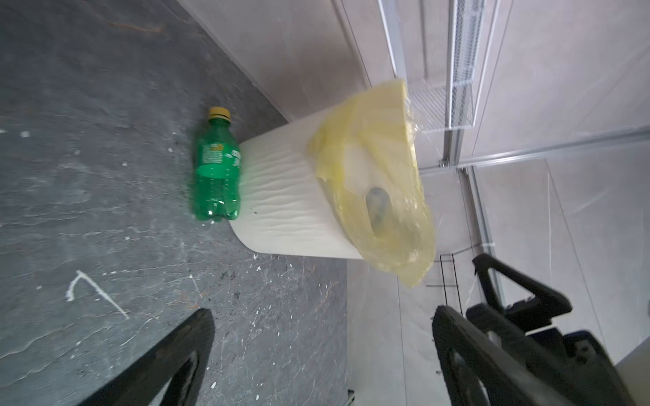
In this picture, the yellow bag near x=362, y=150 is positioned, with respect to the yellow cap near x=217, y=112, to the right.
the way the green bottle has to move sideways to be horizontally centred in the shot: right.
